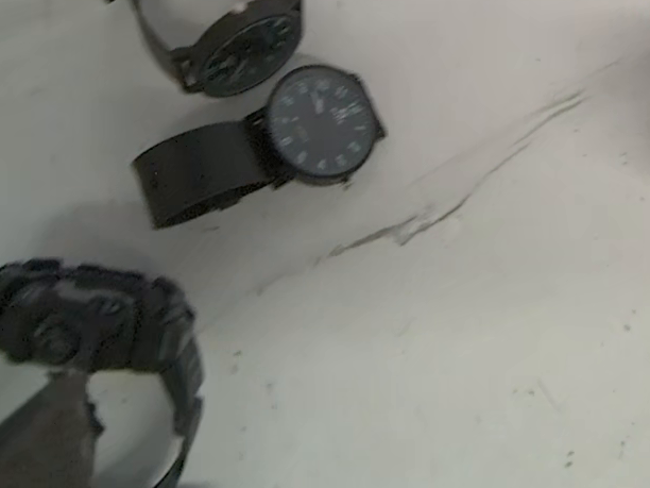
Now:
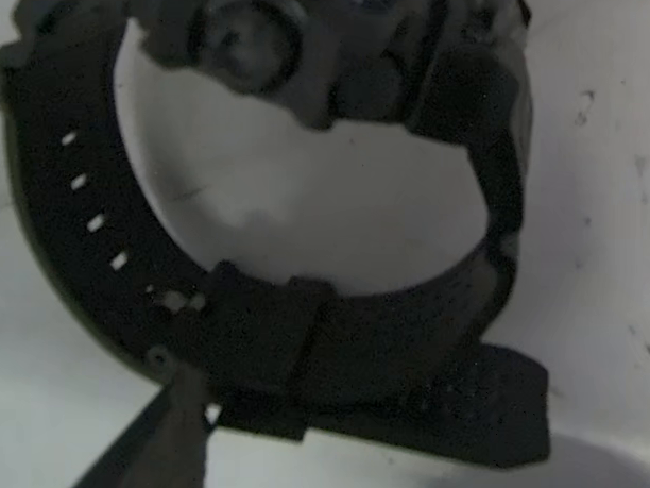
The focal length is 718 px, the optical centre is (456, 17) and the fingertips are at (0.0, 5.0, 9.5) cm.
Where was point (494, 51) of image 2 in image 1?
[168, 326]
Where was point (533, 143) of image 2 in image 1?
[209, 390]
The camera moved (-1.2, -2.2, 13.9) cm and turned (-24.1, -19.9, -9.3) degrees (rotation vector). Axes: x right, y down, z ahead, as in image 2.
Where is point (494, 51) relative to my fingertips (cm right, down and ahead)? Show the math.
In image 1: (168, 326)
Lens distortion: small, but non-square pixels can throw off triangulation
Depth ≈ 7.8 cm
Right of the camera = (x - centre x) × depth / focal length = (494 - 456) × 7.8 / 718 = 0.4 cm
Down from the camera = (y - centre y) × depth / focal length = (51 - 17) × 7.8 / 718 = 0.4 cm
From the fingertips = (right, down, depth) - fingertips = (0.4, 0.4, 7.8) - (0.0, 5.0, 9.5) = (0.4, -4.6, -1.7) cm
Between the fingers? no
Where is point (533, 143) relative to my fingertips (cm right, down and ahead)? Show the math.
In image 1: (209, 390)
Lens distortion: small, but non-square pixels can throw off triangulation
Depth ≈ 12.0 cm
Right of the camera = (x - centre x) × depth / focal length = (533 - 456) × 12.0 / 718 = 1.3 cm
Down from the camera = (y - centre y) × depth / focal length = (143 - 17) × 12.0 / 718 = 2.1 cm
From the fingertips = (right, down, depth) - fingertips = (1.3, 2.1, 12.0) - (0.0, 5.0, 9.5) = (1.3, -2.9, 2.5) cm
Between the fingers? no
